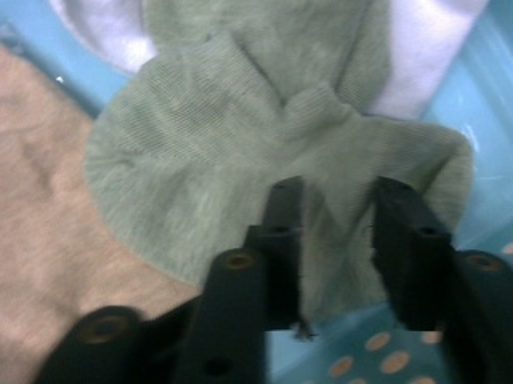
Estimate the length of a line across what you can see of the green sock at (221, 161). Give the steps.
Real size ≈ 11.5 cm
Edges: (85, 161), (472, 161)
Size in pixels = 472 − 85 = 387 px
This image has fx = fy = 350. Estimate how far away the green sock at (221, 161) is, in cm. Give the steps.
Distance = focal length × real size ÷ size in pixels = 350 × 11.5 ÷ 387 = 10.4 cm
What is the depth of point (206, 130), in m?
0.109
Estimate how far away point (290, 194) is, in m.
0.088
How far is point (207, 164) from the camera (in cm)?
11.2
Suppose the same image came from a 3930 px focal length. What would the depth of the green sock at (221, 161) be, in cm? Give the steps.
Distance = focal length × real size ÷ size in pixels = 3930 × 11.5 ÷ 387 = 116.8 cm
